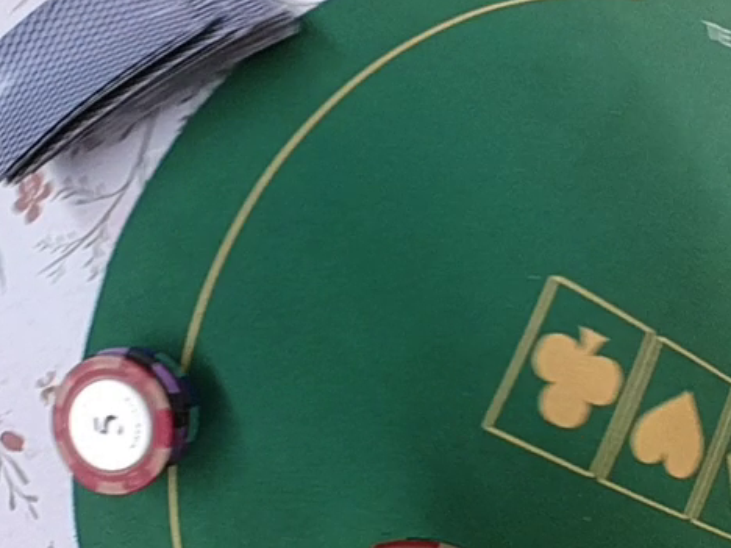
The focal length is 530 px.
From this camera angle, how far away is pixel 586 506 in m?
0.153

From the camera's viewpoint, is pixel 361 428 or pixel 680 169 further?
pixel 680 169

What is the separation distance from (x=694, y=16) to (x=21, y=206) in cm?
29.4

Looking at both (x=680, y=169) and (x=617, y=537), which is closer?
(x=617, y=537)

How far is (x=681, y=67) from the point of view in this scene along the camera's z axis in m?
0.188

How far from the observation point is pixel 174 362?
15.4cm

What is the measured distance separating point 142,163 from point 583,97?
16.1cm

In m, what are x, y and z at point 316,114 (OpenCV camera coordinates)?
(-0.017, -0.054, 0.176)

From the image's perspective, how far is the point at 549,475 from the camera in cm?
15.5

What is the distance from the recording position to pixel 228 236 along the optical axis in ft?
0.547

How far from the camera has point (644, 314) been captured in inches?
6.55

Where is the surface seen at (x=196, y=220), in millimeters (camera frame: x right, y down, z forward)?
(-55, -18, 167)

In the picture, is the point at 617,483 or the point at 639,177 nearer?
the point at 617,483

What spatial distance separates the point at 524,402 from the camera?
16.0 centimetres

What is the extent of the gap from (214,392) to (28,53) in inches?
5.27

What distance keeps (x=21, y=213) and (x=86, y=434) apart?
0.089 m

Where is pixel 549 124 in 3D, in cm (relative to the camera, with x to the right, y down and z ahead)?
(6.5, -5.5, 17.9)

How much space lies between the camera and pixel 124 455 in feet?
0.434

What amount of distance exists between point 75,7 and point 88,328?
0.368 ft

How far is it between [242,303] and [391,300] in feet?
0.151

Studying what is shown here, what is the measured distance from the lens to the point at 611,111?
181 mm
